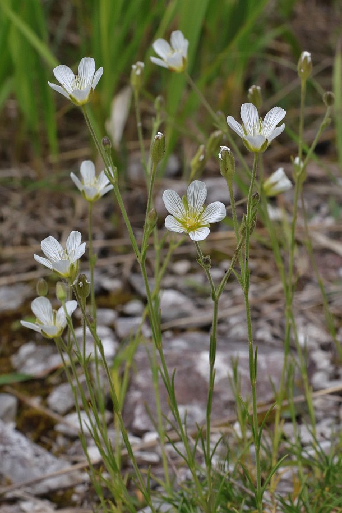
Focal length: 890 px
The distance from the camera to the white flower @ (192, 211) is 0.28 m.
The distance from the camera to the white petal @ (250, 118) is 0.27 m.
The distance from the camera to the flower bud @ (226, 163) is 0.26 m.
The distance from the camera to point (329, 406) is 0.39 m.
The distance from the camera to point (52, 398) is 0.40 m.
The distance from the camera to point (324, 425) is 0.38 m.
